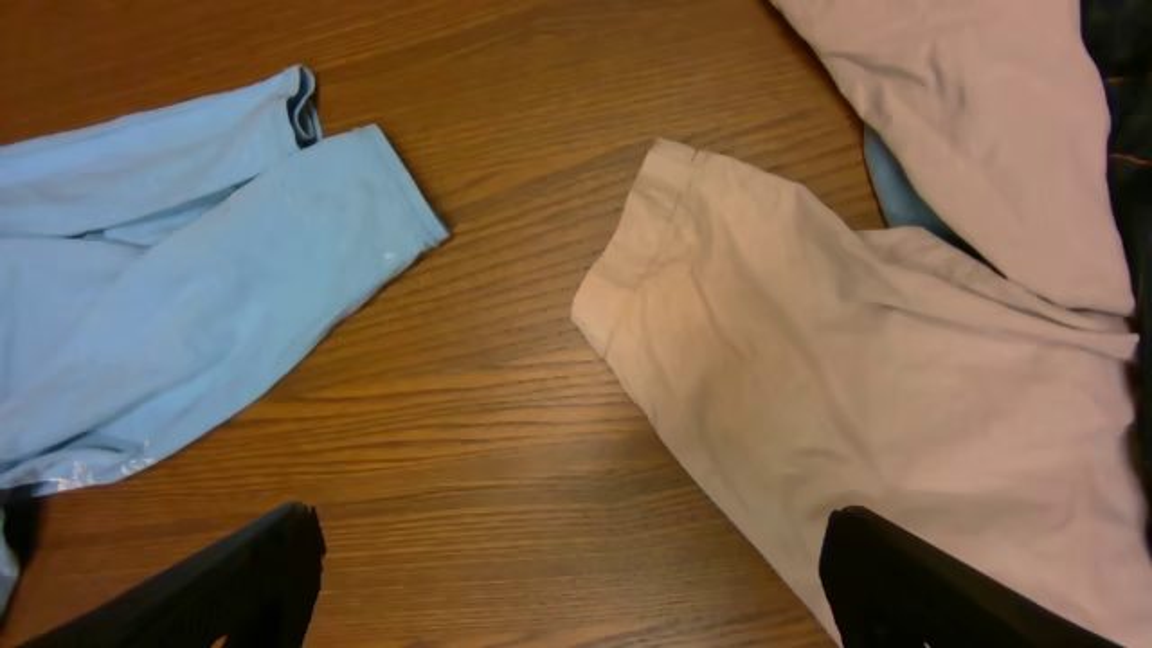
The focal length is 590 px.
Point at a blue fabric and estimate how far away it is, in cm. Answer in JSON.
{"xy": [202, 240], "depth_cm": 37.0}
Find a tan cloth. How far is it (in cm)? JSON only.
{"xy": [965, 74], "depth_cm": 28.9}
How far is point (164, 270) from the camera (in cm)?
37.3
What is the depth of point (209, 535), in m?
0.39
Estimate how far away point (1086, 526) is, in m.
0.28
